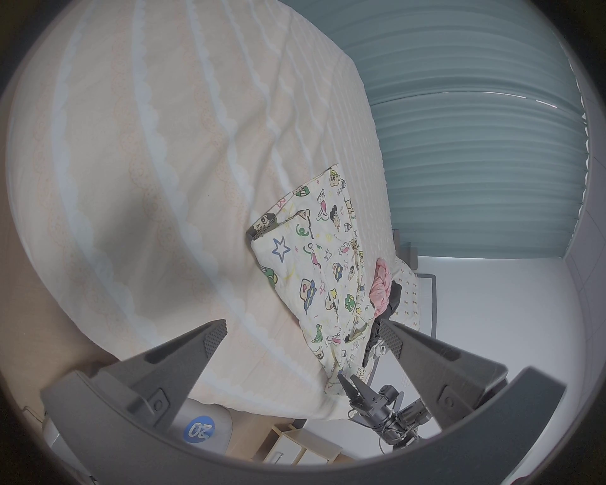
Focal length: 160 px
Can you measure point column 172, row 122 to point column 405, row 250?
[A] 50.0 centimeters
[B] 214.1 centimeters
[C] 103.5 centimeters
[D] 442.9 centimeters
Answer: B
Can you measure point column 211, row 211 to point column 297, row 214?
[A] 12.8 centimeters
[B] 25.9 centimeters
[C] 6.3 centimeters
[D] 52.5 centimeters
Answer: A
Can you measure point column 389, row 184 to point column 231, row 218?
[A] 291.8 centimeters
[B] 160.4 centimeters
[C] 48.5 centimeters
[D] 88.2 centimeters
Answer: B
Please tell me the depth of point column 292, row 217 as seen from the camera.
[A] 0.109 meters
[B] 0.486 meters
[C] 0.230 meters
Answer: C
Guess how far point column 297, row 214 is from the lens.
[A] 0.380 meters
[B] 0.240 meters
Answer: B
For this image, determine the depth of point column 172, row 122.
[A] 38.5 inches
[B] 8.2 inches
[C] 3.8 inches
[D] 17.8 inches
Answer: C
